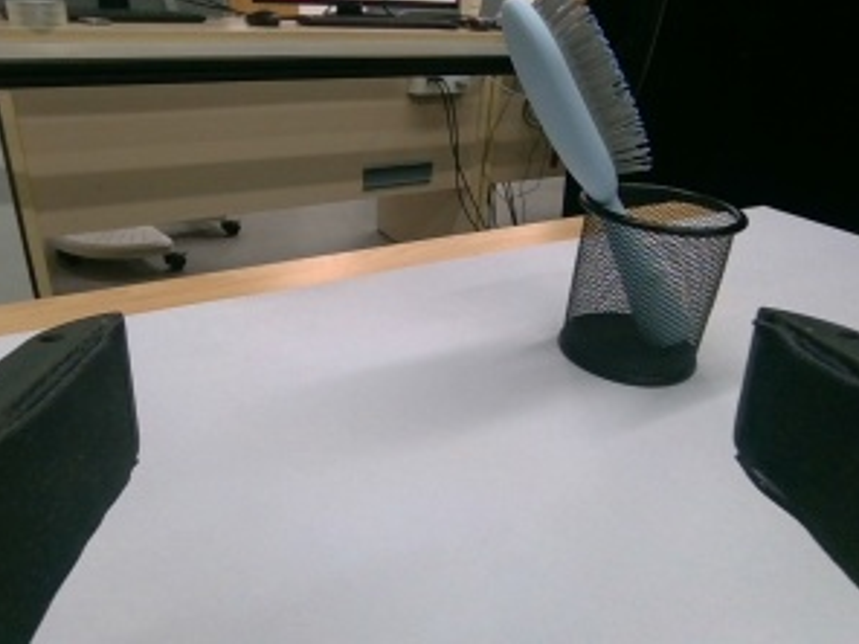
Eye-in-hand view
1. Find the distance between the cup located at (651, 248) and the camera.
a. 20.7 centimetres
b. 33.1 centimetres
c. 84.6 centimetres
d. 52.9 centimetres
b
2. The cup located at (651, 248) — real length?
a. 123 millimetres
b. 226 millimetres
a
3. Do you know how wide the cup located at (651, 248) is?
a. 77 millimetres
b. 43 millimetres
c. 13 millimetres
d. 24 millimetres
a
